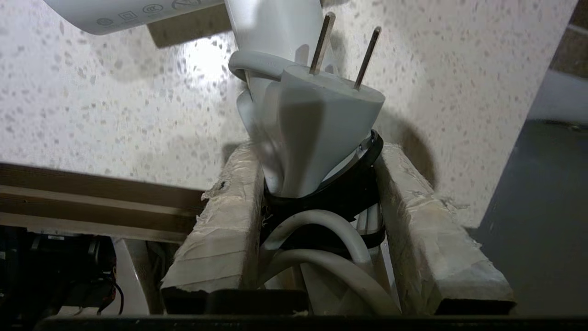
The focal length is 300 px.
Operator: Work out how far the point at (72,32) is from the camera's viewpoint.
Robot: 166 mm.
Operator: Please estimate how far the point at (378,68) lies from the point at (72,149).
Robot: 210 mm.
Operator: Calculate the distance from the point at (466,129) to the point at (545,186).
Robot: 914 mm.
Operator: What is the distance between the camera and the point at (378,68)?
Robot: 202 mm.
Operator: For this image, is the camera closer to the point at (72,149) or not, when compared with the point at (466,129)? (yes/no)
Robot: Yes.
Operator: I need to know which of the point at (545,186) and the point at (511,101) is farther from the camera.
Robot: The point at (545,186).
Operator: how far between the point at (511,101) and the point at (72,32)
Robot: 306 mm.
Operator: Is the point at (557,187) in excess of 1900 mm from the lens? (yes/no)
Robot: No.
